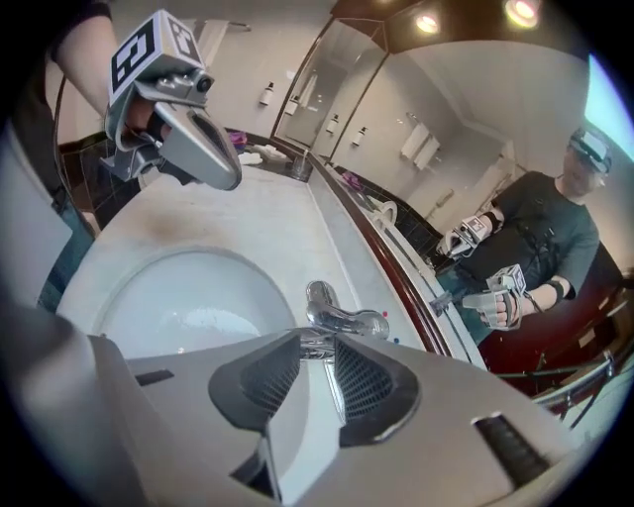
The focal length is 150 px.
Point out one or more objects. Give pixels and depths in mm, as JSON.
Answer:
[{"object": "faucet lever", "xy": [348, 321], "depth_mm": 149}]

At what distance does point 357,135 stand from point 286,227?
120.3cm

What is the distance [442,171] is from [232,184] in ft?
6.459

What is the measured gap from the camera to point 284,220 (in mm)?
435

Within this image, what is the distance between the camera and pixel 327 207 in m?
0.515

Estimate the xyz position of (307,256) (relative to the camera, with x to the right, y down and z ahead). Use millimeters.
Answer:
(-27, 1, 366)

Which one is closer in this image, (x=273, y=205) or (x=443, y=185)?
(x=273, y=205)

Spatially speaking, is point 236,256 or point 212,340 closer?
point 212,340

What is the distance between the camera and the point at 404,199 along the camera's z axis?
1608 mm

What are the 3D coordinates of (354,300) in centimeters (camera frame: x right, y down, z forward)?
(8.0, 10.0, 32.7)

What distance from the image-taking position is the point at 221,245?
28.0cm

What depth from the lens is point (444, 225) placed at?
1.264 meters

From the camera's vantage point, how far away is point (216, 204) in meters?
0.355

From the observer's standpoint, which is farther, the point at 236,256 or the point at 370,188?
the point at 370,188

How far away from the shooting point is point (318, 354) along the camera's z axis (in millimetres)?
155

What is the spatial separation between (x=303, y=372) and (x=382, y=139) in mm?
1618

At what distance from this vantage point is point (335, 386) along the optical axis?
186 millimetres

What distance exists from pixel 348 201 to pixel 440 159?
5.687ft
